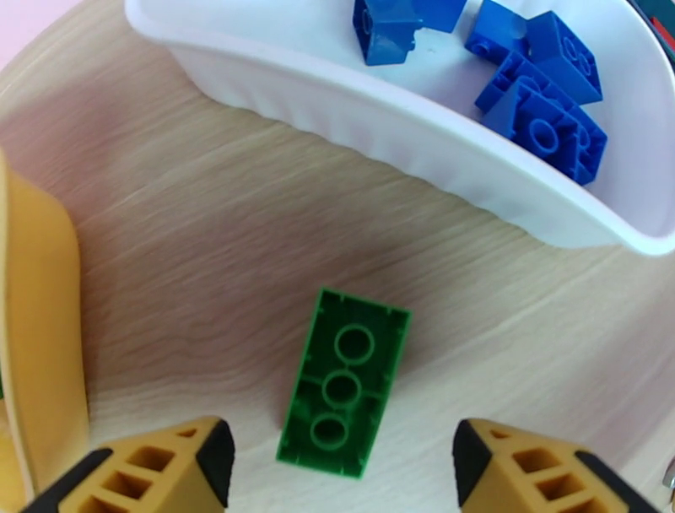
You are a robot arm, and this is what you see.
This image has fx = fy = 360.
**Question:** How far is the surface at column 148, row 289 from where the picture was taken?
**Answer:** Roughly 13.3 centimetres.

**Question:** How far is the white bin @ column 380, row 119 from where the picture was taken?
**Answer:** Roughly 9.3 centimetres.

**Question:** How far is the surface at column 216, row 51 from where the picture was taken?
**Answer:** Roughly 8.0 centimetres.

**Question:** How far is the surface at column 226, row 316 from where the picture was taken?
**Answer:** Roughly 13.4 centimetres.

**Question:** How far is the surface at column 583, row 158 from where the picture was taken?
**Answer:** Roughly 12.6 centimetres.

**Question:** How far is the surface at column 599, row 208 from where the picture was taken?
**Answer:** Roughly 7.7 centimetres.

